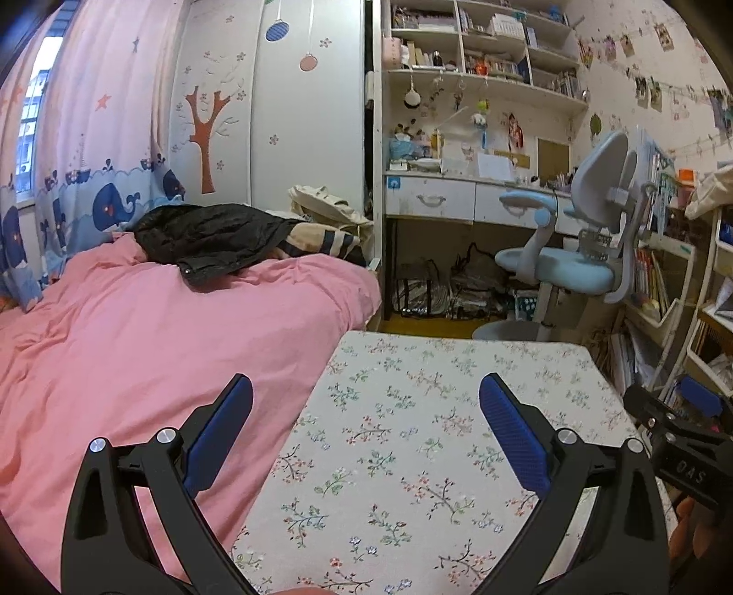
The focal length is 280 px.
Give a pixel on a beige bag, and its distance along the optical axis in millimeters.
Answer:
(330,206), 1037 millimeters

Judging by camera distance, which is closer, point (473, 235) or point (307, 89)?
point (307, 89)

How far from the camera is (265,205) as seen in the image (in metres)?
1.280

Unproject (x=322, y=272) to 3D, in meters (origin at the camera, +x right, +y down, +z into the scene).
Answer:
(-0.110, -0.066, 0.730)

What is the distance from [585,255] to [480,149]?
1181 millimetres

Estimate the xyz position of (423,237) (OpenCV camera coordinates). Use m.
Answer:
(0.378, -0.380, 1.740)

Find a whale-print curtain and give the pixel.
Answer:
(83, 183)

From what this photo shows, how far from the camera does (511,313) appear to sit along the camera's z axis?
1.480 meters

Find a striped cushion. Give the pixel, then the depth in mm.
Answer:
(321, 240), 833 mm

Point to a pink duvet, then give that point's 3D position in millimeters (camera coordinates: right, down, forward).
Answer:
[138, 348], at (-345, 78, 323)

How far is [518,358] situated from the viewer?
0.455 m

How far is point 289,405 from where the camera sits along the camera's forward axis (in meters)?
0.347

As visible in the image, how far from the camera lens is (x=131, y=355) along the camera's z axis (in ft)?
0.997

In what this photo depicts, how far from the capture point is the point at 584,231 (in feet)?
1.900

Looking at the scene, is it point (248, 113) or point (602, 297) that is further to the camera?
point (248, 113)

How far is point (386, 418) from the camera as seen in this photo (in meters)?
0.342

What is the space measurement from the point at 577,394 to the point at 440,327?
113.8 centimetres

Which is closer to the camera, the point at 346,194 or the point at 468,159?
the point at 346,194

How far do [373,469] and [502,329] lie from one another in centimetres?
96.1

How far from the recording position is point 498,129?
1.395 meters

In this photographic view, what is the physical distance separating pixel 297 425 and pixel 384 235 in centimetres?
104.6

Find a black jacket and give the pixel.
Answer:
(206, 238)
